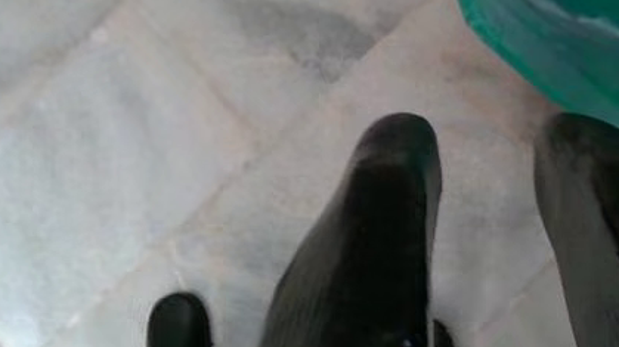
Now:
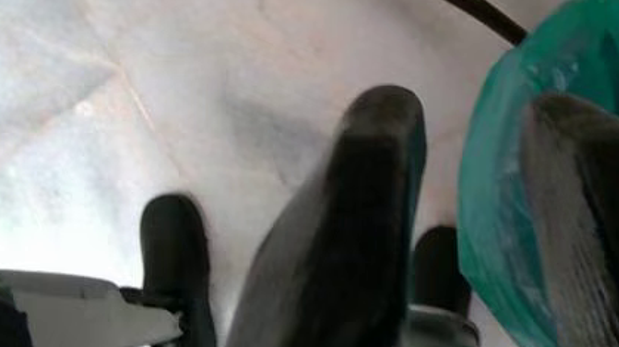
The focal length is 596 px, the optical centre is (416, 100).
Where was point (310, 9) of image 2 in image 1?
out of view
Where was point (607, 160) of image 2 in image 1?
on the gripper
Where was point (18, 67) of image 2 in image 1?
[32, 12]
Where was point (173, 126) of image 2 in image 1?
[184, 32]
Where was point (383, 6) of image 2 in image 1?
out of view
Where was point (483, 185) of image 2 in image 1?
out of view
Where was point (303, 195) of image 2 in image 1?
on the gripper
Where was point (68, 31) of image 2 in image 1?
out of view
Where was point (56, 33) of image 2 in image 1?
out of view
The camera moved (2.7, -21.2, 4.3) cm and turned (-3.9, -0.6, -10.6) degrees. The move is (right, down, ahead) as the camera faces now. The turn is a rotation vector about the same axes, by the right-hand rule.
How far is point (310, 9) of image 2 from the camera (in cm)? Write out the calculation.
Same point in image 1: out of view, so can't triangulate
Depth by eye ≈ 68.9 cm
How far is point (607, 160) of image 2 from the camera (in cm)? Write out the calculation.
Same point in image 1: it moves with the camera, so can't triangulate
Depth by eye ≈ 7.1 cm
